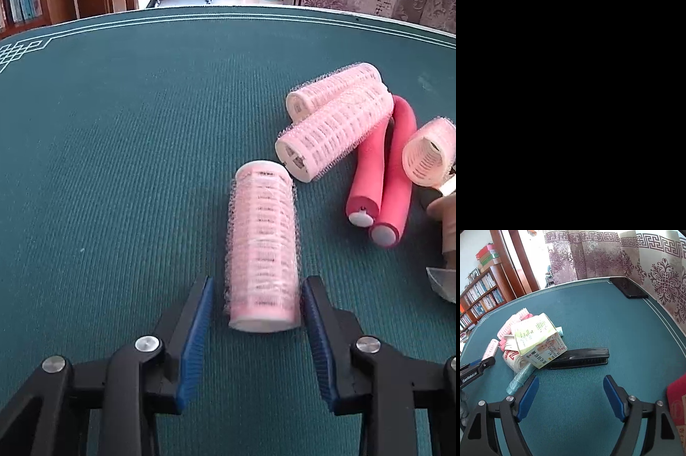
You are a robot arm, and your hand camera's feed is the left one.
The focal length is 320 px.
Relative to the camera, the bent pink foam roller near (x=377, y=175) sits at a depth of 14.7 cm.
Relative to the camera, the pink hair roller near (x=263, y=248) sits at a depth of 11.7 cm.
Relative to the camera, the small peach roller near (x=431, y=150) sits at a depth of 14.5 cm.
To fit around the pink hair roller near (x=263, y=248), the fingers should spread 2.9 cm.
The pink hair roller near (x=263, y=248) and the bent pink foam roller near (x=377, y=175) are 7.1 cm apart.
